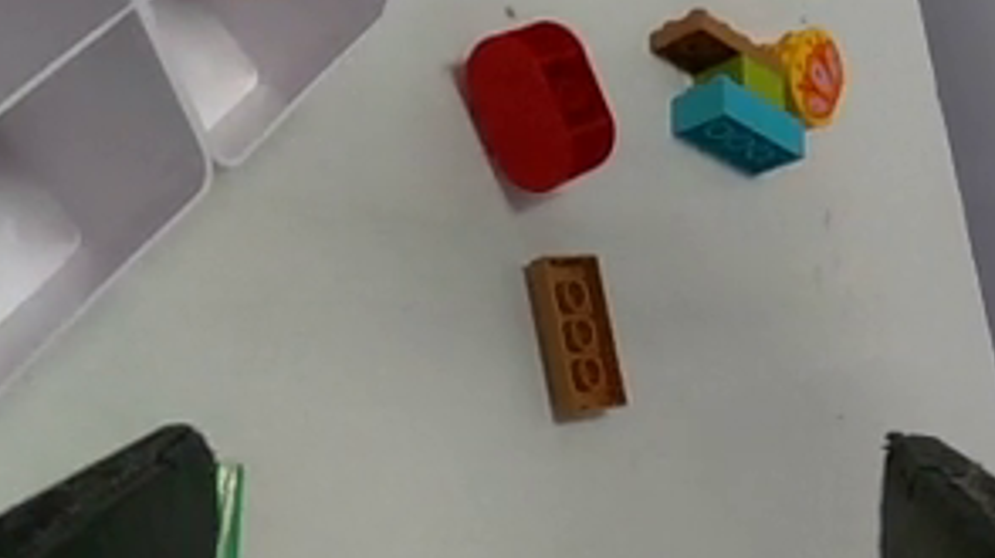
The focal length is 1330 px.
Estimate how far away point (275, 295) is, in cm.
44.2
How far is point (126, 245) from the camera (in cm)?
34.3
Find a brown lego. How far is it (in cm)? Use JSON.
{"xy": [566, 292], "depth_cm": 53.6}
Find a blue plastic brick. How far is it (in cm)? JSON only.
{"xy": [719, 116], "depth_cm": 61.3}
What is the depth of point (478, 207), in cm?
52.3
